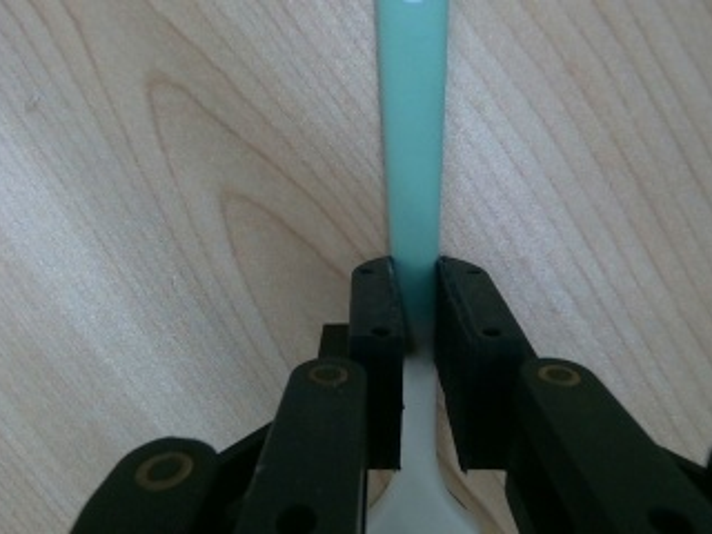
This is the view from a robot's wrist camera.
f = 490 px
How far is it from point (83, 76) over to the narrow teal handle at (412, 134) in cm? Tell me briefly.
That's roughly 7.3cm.
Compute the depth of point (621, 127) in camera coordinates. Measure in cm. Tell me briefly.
Around 10.2cm.
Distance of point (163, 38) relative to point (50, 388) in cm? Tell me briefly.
Around 8.5cm.
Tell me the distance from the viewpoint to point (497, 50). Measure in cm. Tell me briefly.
That's 10.1cm.
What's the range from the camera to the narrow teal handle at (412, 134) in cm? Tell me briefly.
8.7cm.
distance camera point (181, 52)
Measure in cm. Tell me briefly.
Estimated at 10.3cm.
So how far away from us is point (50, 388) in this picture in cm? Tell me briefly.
11.8cm from the camera.
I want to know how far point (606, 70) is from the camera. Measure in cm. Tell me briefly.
I'd say 10.0cm.
